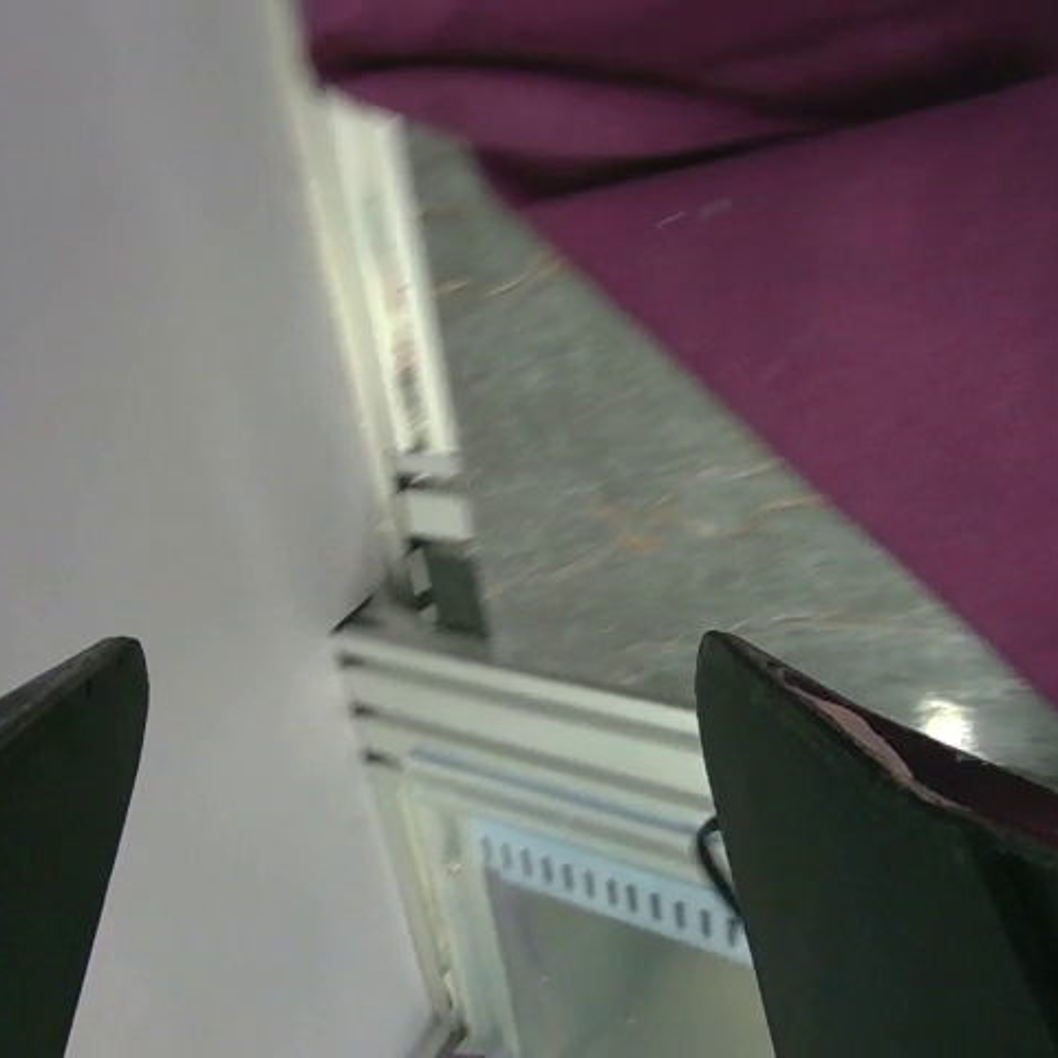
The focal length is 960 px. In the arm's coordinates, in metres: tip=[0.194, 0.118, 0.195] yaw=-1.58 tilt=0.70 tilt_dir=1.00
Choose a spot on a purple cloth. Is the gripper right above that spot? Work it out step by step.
Purple cloth: pixel (962, 221)
Where the gripper would land: (769, 344)
Offset right in the image ≈ 0.041 m
Offset up in the image ≈ 0.038 m
Image right, in the arm's axes = (cos(yaw), sin(yaw)) = (cos(-1.58), sin(-1.58)) = (-0.009, -1.000)
Image up, in the arm's axes = (-sin(yaw), cos(yaw)) = (1.000, -0.009)
Move = offset right * image right + offset up * image up = 0.041 * (-0.009, -1.000) + 0.038 * (1.000, -0.009) = (0.038, -0.041) m
Goal = tip + move = (0.194, 0.118) + (0.038, -0.041) = (0.232, 0.077) m
Distance to move = sqrt(0.038^2 + (-0.041)^2) = 0.056 m
Lined up (within 0.02 m)? 0.056 >= 0.02, so no
